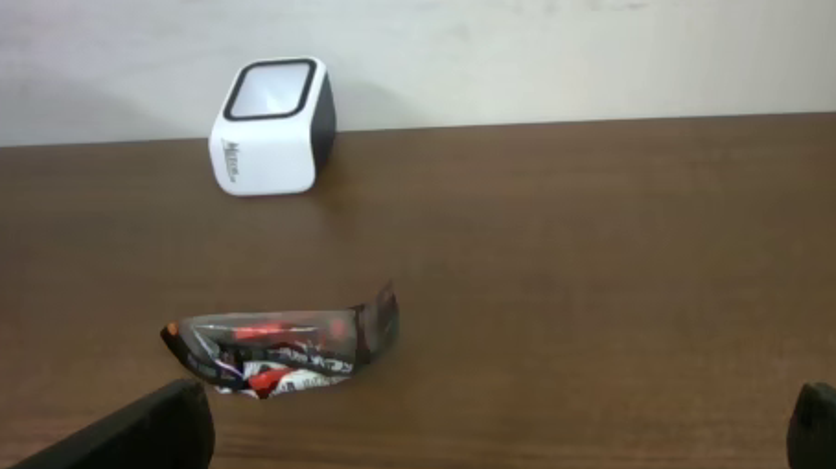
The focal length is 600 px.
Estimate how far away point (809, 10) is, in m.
0.550
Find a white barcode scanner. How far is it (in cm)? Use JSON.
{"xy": [271, 140], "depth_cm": 50.3}
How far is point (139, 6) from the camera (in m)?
0.599
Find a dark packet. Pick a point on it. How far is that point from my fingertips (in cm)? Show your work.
Where the fingertips would meet: pixel (496, 412), depth ≈ 9.5 cm
Dark packet: pixel (267, 354), depth ≈ 31.9 cm
Forward = object depth − fingertip depth = 31.9 − 9.5 = 22.4 cm
Right of the fingertips ≈ -12.3 cm
Down from the fingertips ≈ 5.1 cm
Straight-line distance = √(forward² + right² + down²) = √(22.4² + (-12.3)² + 5.1²) = 26.1 cm
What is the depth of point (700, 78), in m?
0.592
